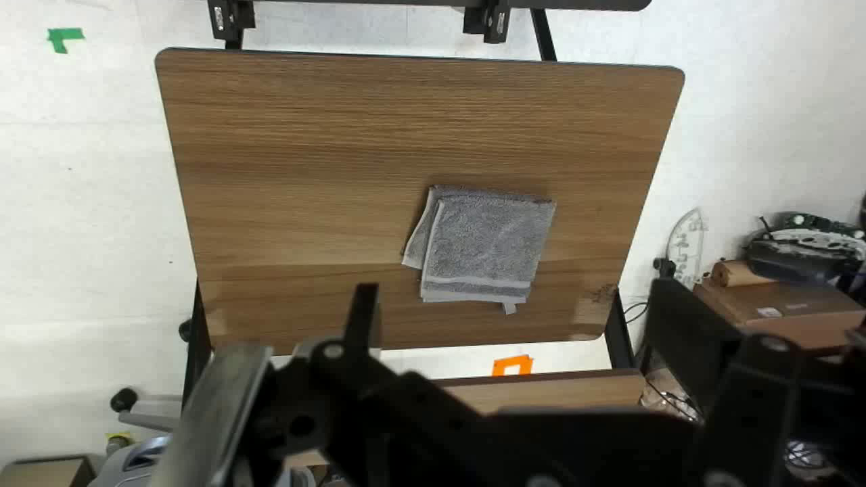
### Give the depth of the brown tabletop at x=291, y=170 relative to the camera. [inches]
24.9 inches

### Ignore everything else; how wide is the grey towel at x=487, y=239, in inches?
7.9 inches

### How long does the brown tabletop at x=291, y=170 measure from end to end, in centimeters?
63.6 centimeters

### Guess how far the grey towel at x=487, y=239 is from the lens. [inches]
28.4 inches

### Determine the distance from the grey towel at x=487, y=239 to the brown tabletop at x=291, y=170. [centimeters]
28.7 centimeters

